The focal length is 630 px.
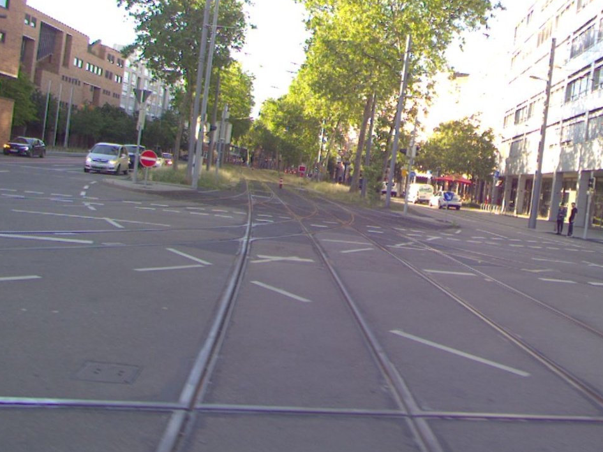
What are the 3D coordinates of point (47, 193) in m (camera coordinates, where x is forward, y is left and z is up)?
(18.61, 6.88, 0.90)

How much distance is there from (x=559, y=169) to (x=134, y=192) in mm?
33458

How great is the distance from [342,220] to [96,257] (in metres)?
14.2

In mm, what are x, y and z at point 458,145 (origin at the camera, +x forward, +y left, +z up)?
(63197, -16290, 8004)

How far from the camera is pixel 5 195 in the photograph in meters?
16.5

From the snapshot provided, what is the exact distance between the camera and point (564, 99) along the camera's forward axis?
45228 millimetres

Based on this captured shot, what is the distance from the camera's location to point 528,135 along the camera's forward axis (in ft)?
187

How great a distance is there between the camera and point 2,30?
5593 centimetres

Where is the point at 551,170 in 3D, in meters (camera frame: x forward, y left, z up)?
(47.02, -19.62, 4.14)

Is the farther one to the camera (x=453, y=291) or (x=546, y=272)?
(x=546, y=272)

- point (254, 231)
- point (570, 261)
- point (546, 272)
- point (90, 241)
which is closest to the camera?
point (90, 241)

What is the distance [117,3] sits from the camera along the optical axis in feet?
127

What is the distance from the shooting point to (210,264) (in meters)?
9.50

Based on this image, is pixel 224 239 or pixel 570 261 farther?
pixel 570 261

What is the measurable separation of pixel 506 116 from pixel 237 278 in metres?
65.9

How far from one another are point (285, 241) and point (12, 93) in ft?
216

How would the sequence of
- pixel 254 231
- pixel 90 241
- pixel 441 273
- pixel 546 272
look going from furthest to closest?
1. pixel 254 231
2. pixel 546 272
3. pixel 441 273
4. pixel 90 241

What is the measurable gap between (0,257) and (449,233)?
55.9ft

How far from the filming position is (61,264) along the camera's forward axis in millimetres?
8210

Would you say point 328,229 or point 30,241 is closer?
point 30,241

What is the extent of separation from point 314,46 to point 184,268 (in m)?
34.3

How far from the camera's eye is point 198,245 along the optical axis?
11.5m

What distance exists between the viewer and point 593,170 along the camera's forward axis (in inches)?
1515
